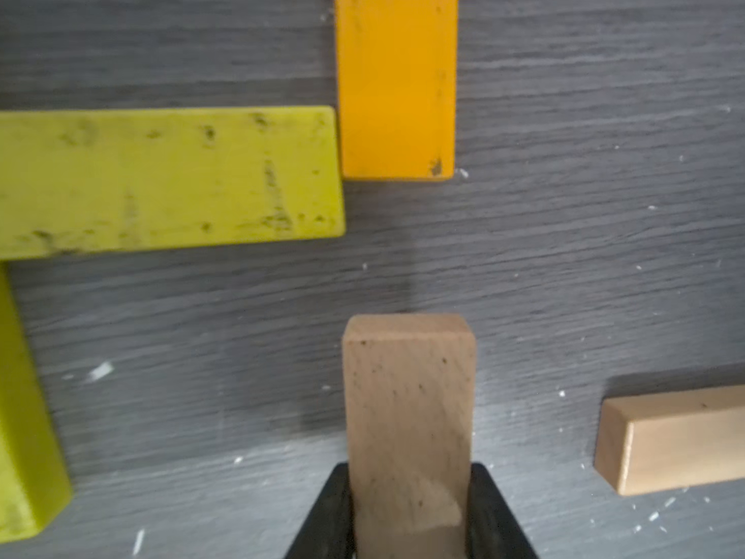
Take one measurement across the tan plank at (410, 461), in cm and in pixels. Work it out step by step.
True size ~ 2.7 cm
Edge pixels: (349, 461), (470, 461)
Apparent size = 470 - 349 = 121 px
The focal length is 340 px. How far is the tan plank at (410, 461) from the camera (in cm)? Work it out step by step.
Distance = focal length * true size / apparent size = 340 * 2.7 / 121 = 7.6 cm
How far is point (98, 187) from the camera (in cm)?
7.7
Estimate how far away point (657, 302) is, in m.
0.123
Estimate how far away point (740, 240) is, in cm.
12.4
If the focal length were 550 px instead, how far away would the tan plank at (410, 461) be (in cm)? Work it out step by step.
Distance = focal length * true size / apparent size = 550 * 2.7 / 121 = 12.3 cm
